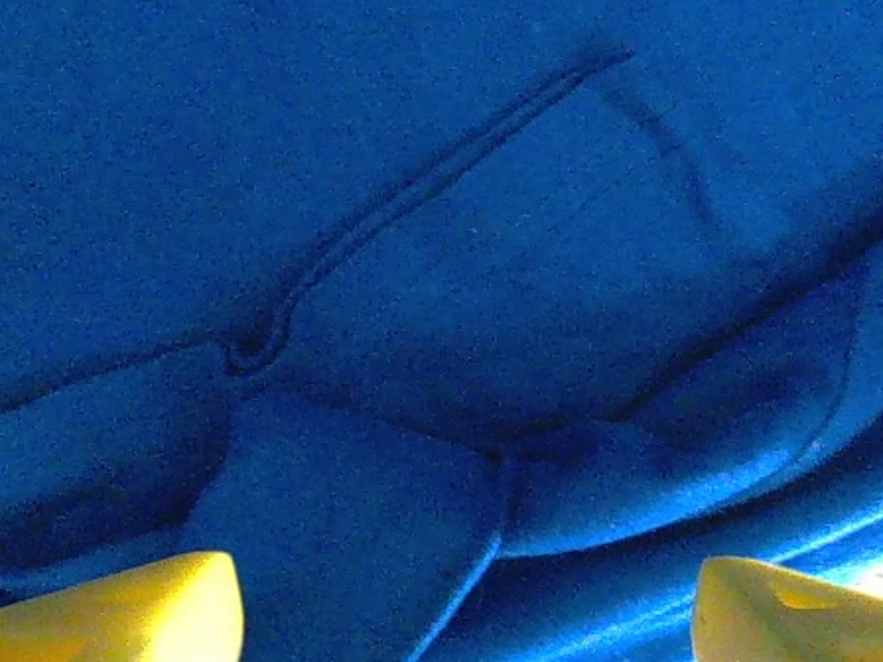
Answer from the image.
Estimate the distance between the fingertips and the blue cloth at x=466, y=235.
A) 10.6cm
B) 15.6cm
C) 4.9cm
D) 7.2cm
D)
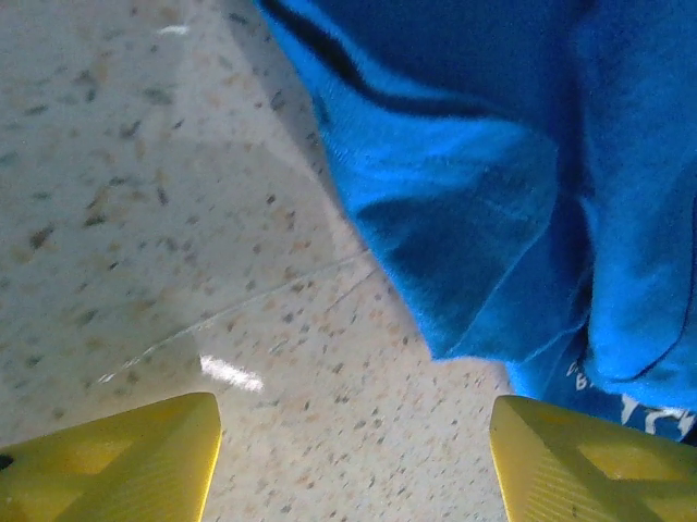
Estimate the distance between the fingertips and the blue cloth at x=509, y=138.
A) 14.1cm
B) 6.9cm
B)
